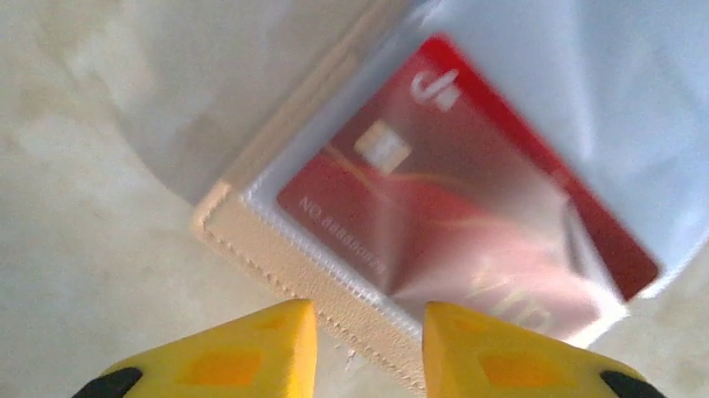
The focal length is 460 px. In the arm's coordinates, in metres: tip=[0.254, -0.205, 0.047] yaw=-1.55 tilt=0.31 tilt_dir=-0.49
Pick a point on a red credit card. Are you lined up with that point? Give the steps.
Red credit card: pixel (432, 193)
Going straight down, the gripper lands at: (355, 276)
Gap right in the image ≈ 0.017 m
Gap up in the image ≈ 0.023 m
Image right, in the arm's axes = (cos(yaw), sin(yaw)) = (cos(-1.55), sin(-1.55)) = (0.021, -1.000)
Image up, in the arm's axes = (-sin(yaw), cos(yaw)) = (1.000, 0.021)
Move = gap right × image right + gap up × image up = 0.017 × (0.021, -1.000) + 0.023 × (1.000, 0.021) = (0.023, -0.017) m
New position = tip + move = (0.254, -0.205) + (0.023, -0.017) = (0.277, -0.222) m
Length of the move = √(0.023² + (-0.017)²) = 0.029 m
Lined up (within 0.02 m)? 0.029 ≥ 0.02, so no
